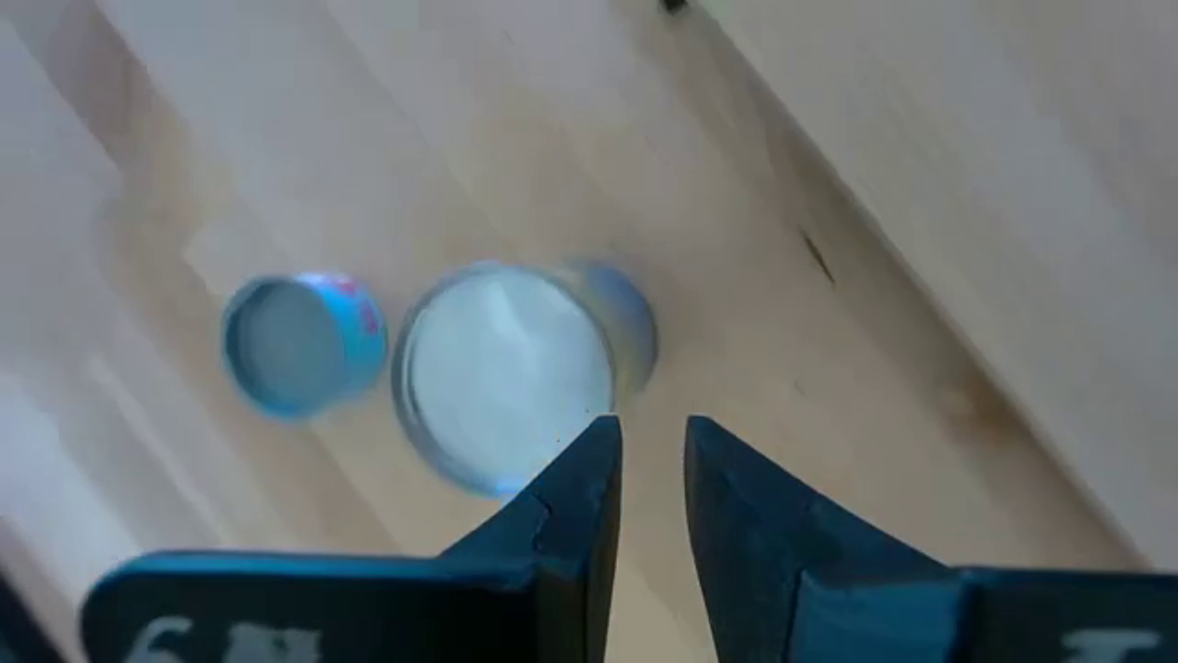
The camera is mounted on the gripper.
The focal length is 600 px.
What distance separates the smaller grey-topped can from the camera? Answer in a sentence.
In this image, the depth of the smaller grey-topped can is roughly 268 mm.
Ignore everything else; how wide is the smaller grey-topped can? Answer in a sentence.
The real width of the smaller grey-topped can is roughly 71 mm.
